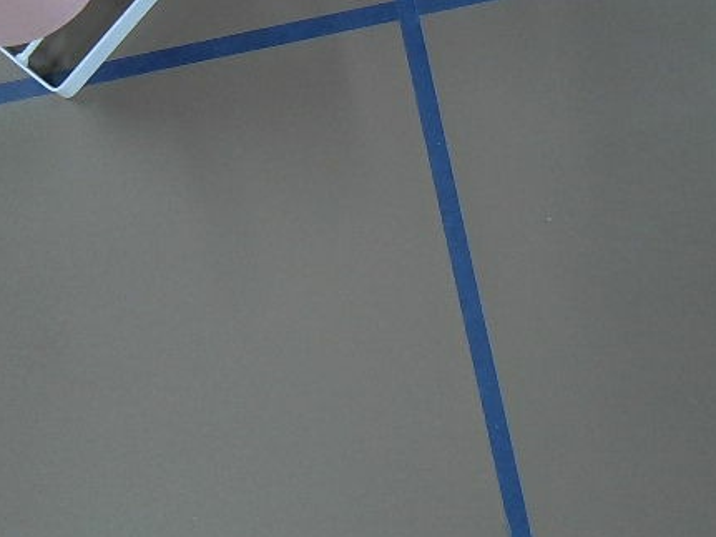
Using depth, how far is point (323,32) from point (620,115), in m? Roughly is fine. Around 0.15 m, point to point.
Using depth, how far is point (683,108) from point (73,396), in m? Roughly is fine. Around 0.32 m, point to point.
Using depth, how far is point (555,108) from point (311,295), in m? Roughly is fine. Around 0.15 m, point to point.
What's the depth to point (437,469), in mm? That's 366 mm.
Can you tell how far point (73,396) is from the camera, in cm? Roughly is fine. Somewhere near 38 cm.
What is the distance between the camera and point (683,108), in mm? It's about 362 mm away.
